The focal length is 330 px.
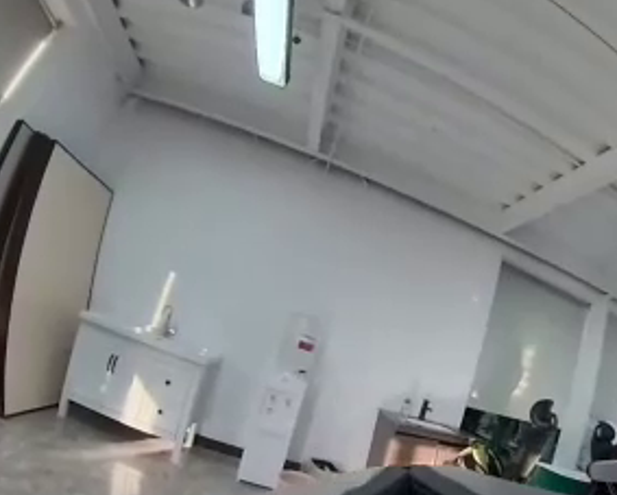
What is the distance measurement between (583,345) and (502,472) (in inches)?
109.63

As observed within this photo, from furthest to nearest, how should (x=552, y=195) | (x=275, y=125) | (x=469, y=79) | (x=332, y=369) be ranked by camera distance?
(x=275, y=125) → (x=332, y=369) → (x=552, y=195) → (x=469, y=79)

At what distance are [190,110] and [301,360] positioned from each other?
255.0cm

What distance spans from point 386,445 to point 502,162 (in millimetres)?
2475

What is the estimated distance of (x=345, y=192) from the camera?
3.233m

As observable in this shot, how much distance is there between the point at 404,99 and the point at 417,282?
1.649 metres

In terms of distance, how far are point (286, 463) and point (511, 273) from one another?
3.076 meters

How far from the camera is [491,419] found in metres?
2.758

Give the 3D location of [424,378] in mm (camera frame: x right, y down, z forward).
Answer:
(1050, 1229, 2777)

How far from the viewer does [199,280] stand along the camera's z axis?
2.969 meters

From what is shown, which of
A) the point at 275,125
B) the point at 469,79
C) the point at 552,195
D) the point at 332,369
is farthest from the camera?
the point at 275,125

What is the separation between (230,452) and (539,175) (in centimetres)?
355.6

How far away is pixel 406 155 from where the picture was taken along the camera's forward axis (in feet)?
9.583

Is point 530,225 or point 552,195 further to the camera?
point 530,225

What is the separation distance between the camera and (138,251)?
3016 millimetres

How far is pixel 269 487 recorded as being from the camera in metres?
2.111

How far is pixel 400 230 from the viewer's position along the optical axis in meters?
3.156

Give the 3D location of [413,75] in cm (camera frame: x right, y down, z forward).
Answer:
(63.7, -118.5, 207.3)

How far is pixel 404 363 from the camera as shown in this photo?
2814 mm

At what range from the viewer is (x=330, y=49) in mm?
1943

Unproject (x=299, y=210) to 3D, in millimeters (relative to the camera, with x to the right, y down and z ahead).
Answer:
(-85, -346, 3166)

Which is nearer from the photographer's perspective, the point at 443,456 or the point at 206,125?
the point at 443,456

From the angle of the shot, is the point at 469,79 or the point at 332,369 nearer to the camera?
the point at 469,79
